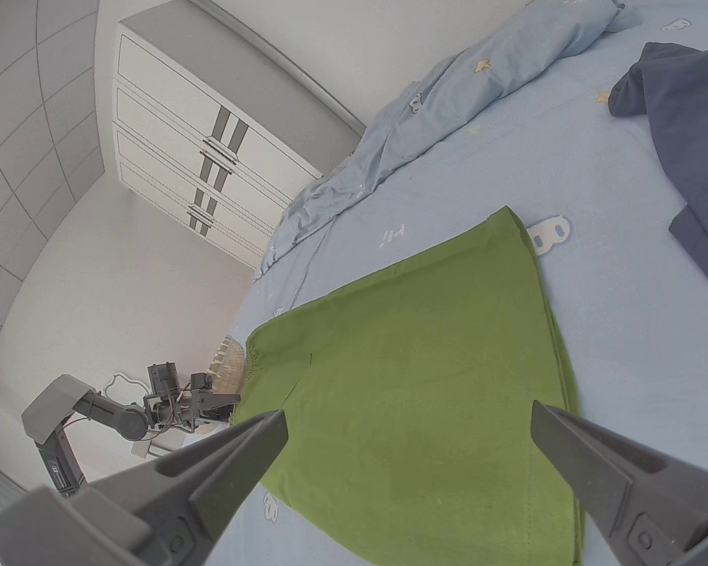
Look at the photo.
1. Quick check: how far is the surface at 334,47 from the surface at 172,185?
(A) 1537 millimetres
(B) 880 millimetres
(A) 1537 millimetres
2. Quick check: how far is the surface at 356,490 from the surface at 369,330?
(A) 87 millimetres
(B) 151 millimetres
(B) 151 millimetres
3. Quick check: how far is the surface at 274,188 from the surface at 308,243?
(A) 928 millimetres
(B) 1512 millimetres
(A) 928 millimetres
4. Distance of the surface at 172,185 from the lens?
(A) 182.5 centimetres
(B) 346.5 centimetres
(A) 182.5 centimetres
